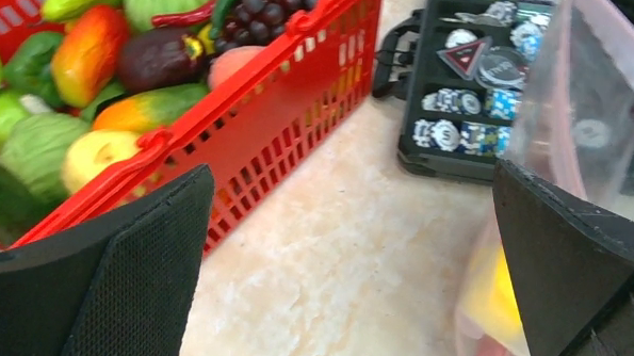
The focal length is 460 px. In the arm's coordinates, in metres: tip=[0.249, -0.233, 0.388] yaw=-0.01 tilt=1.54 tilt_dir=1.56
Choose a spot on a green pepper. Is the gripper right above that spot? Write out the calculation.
Green pepper: at (27, 69)
Going straight down, the gripper lands: below the picture
Error right in the picture ≈ -0.336 m
Error up in the picture ≈ 0.230 m
Picture right, in the arm's axes = (cos(yaw), sin(yaw)) = (cos(-0.01), sin(-0.01)) = (1.000, -0.010)
Picture up, in the arm's axes = (-sin(yaw), cos(yaw)) = (0.010, 1.000)
Move = error right × picture right + error up × picture up = -0.336 × (1.000, -0.010) + 0.230 × (0.010, 1.000) = (-0.334, 0.233) m
New position = tip + move = (0.249, -0.233) + (-0.334, 0.233) = (-0.085, 0.000) m
Length of the move = √((-0.334)² + 0.233²) = 0.407 m
Lined up (within 0.02 m)? 0.407 ≥ 0.02, so no
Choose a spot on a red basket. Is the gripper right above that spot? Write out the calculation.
Red basket: at (249, 132)
Going straight down, the gripper lands: below the picture
Error right in the picture ≈ -0.118 m
Error up in the picture ≈ 0.174 m
Picture right, in the arm's axes = (cos(yaw), sin(yaw)) = (cos(-0.01), sin(-0.01)) = (1.000, -0.010)
Picture up, in the arm's axes = (-sin(yaw), cos(yaw)) = (0.010, 1.000)
Move = error right × picture right + error up × picture up = -0.118 × (1.000, -0.010) + 0.174 × (0.010, 1.000) = (-0.116, 0.175) m
New position = tip + move = (0.249, -0.233) + (-0.116, 0.175) = (0.133, -0.058) m
Length of the move = √((-0.116)² + 0.175²) = 0.210 m
Lined up (within 0.02 m)? 0.210 ≥ 0.02, so no
